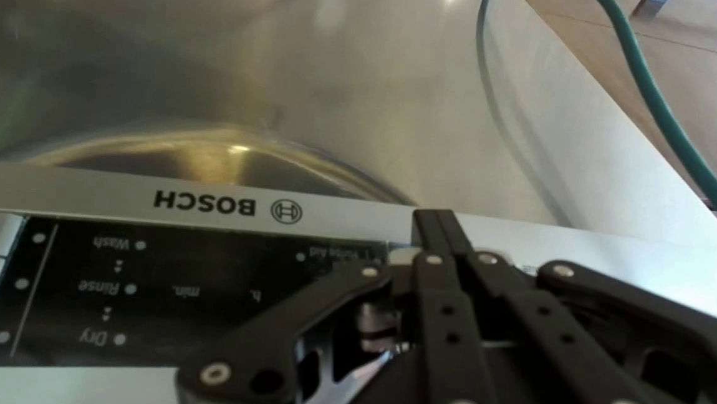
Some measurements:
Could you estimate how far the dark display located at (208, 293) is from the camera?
14cm.
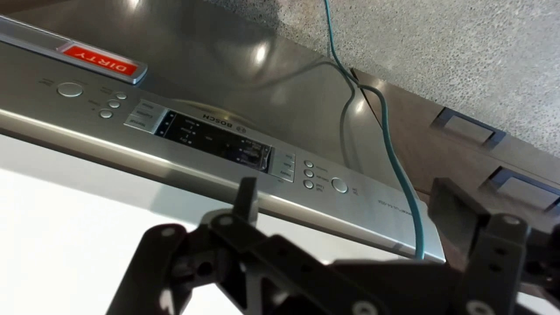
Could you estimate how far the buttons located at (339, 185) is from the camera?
37cm.
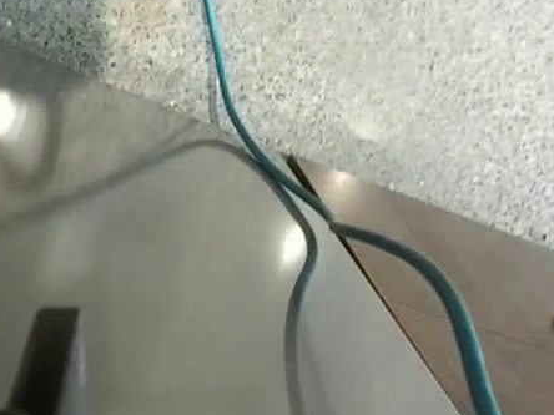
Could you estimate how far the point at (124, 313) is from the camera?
44cm.
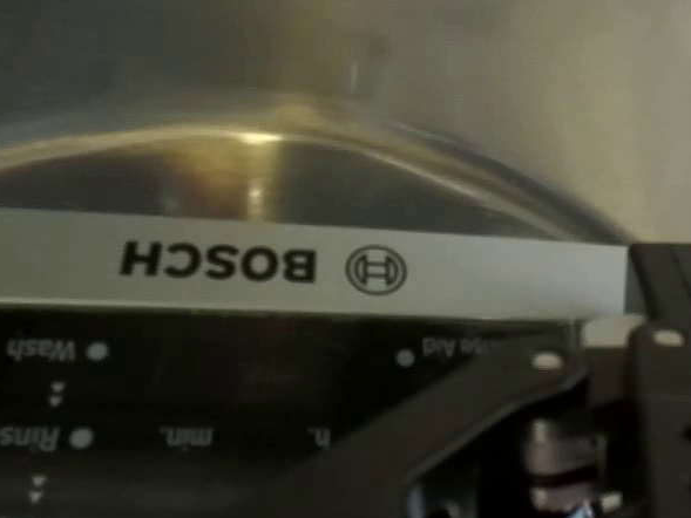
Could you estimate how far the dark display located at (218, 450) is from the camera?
15cm.
